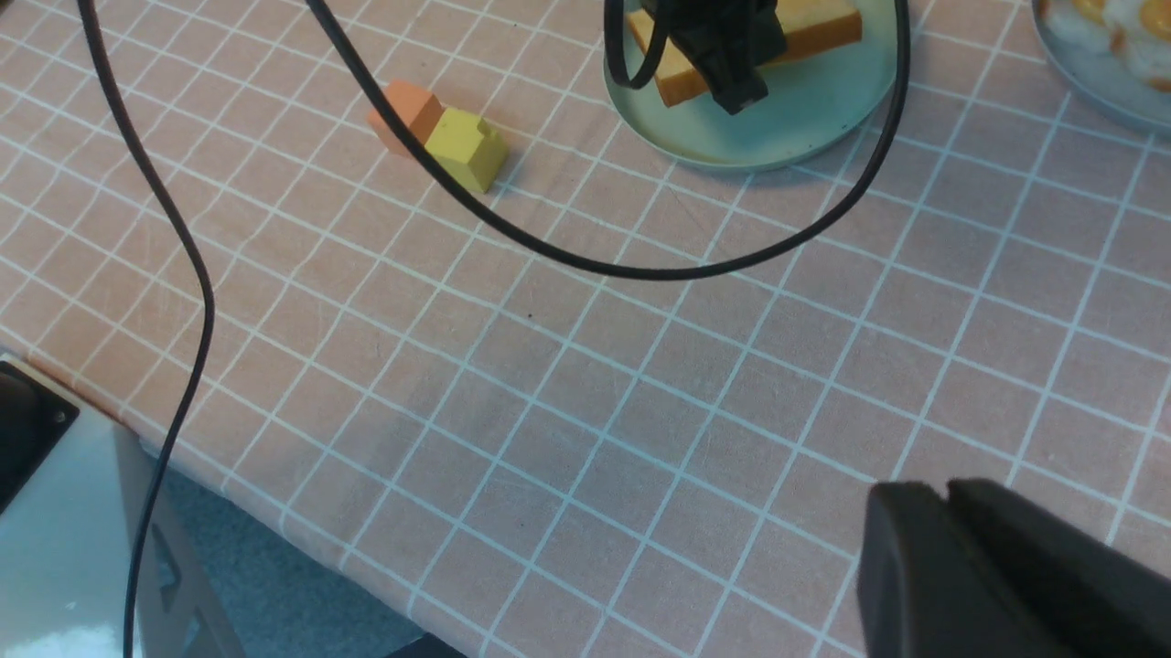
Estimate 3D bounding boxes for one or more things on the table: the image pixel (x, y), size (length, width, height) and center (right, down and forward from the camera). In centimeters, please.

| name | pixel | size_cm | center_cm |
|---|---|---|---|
| yellow block | [465, 145] | [3.8, 3.6, 3.5] | [-7.5, -11.1, 53.6] |

